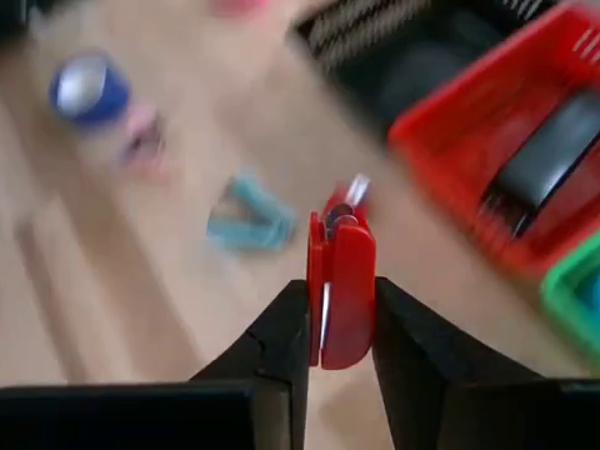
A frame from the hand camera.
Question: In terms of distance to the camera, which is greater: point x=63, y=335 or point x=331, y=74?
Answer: point x=331, y=74

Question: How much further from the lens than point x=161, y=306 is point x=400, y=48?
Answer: 4.9 centimetres

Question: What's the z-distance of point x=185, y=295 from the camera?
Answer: 28.1 centimetres

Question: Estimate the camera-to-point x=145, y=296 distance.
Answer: 28.6 centimetres

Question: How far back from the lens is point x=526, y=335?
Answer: 23.3 centimetres

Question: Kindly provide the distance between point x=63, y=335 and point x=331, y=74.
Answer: 28.1 centimetres

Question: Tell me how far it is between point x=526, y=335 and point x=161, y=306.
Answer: 23.2 centimetres

